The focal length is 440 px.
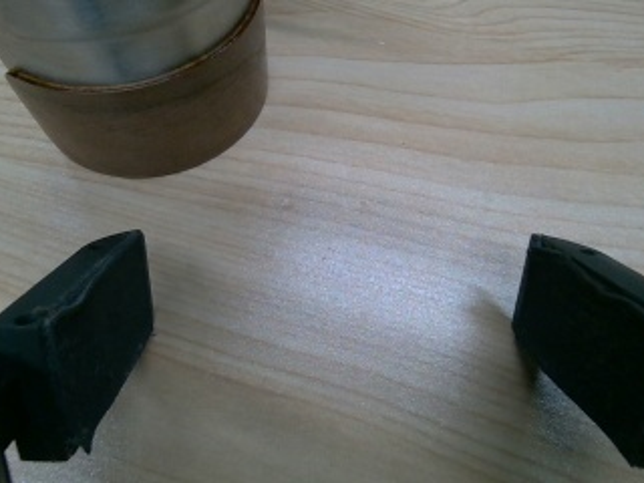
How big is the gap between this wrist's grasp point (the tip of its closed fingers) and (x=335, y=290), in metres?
0.008

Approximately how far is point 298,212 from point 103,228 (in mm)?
51

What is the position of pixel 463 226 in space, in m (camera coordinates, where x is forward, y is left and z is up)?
(0.115, -0.036, 0.004)

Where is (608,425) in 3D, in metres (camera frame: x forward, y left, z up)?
(0.069, -0.044, -0.028)

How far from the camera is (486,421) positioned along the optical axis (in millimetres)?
94

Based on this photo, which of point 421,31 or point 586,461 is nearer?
point 586,461

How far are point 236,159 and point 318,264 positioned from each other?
3.9 centimetres

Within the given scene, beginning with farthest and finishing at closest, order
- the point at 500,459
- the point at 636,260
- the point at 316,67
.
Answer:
1. the point at 316,67
2. the point at 636,260
3. the point at 500,459

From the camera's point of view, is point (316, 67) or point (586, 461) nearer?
point (586, 461)

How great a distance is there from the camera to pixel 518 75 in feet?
0.463

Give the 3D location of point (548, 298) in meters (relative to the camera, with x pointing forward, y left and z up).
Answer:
(0.082, -0.041, -0.010)

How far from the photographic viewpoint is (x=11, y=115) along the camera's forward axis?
12.4 centimetres

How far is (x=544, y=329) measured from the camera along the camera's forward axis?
0.274ft

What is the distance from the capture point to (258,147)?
0.403ft

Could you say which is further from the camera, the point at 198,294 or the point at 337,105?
the point at 337,105

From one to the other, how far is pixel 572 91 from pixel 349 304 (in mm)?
100

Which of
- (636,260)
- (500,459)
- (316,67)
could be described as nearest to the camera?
(500,459)

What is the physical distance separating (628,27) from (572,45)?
24 millimetres

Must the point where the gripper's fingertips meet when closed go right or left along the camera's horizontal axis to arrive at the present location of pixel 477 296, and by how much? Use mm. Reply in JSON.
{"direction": "right", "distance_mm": 35}

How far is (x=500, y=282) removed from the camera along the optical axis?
0.109 meters

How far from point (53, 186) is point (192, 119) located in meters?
0.045

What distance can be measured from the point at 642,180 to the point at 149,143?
5.22 inches

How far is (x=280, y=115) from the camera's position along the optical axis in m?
0.128

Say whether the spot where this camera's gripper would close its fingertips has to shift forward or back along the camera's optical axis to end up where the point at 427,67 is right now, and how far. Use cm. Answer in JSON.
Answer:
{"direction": "forward", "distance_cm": 2.8}

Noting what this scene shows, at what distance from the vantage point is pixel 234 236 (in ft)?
0.361

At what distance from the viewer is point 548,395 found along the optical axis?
97 millimetres

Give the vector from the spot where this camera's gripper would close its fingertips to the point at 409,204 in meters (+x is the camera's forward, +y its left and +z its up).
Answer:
(0.005, -0.021, 0.018)
